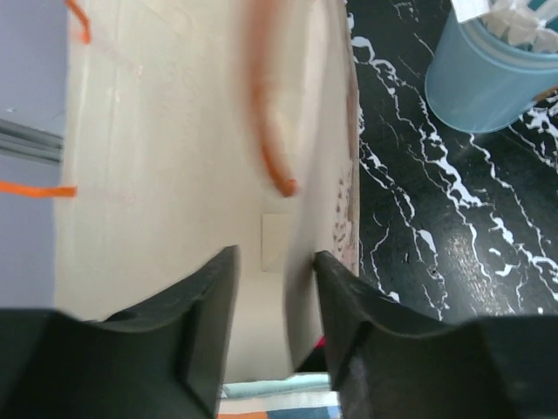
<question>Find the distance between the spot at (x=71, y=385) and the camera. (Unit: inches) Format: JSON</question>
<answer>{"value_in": 1.4}</answer>
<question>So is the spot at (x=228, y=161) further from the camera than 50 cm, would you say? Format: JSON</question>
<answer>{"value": false}</answer>
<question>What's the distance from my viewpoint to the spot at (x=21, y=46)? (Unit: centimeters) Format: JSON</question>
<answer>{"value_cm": 33.2}</answer>
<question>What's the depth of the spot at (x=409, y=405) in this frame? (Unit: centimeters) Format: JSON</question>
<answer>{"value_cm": 5.1}</answer>
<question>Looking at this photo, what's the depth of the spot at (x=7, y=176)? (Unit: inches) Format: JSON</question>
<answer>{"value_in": 15.9}</answer>
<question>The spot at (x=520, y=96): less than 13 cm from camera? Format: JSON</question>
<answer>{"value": false}</answer>
